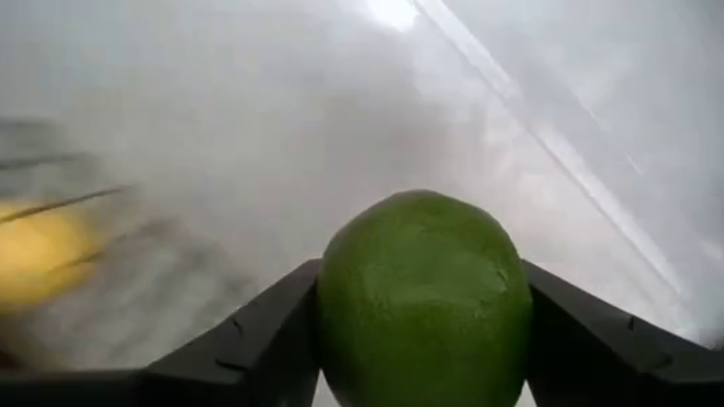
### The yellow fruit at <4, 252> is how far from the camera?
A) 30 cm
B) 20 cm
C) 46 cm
B

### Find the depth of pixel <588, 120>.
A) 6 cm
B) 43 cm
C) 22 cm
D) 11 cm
C

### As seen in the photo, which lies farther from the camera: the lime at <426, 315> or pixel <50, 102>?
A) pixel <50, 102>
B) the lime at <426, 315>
A

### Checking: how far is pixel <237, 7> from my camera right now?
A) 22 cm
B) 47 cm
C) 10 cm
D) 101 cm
A

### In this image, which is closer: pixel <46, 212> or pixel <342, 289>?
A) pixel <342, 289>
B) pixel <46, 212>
A

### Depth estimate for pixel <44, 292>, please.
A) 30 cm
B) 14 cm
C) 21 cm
C

